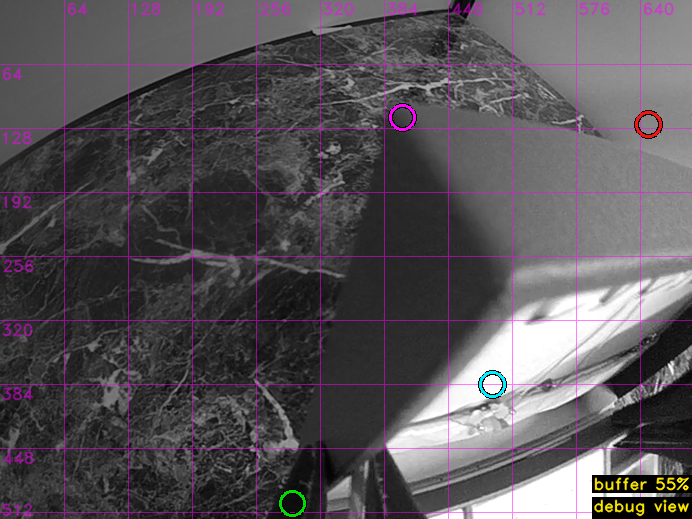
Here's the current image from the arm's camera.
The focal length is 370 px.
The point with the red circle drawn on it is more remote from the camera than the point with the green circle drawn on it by 38.7 cm.
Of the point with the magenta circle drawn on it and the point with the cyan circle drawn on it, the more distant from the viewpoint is the point with the cyan circle drawn on it.
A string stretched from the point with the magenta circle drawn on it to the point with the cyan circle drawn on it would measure 10.2 cm.
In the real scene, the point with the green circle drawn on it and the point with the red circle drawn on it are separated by 72.6 cm, point to point.
